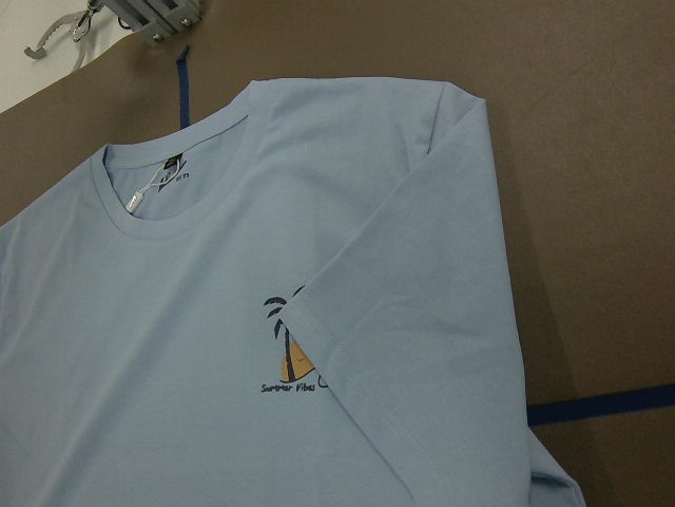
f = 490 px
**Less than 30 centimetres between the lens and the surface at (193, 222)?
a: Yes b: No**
b: No

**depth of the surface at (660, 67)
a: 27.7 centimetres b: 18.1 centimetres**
a: 27.7 centimetres

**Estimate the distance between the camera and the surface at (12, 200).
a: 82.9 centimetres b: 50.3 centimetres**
b: 50.3 centimetres

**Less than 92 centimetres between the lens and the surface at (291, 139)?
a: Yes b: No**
a: Yes

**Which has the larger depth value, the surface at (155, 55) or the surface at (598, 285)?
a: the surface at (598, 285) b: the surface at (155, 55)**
b: the surface at (155, 55)

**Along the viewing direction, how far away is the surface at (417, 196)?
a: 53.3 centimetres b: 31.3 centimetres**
b: 31.3 centimetres

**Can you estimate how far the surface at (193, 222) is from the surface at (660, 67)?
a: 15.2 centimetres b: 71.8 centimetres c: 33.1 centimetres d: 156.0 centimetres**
c: 33.1 centimetres

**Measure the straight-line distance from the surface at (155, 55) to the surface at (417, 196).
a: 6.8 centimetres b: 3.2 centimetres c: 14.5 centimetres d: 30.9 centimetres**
d: 30.9 centimetres

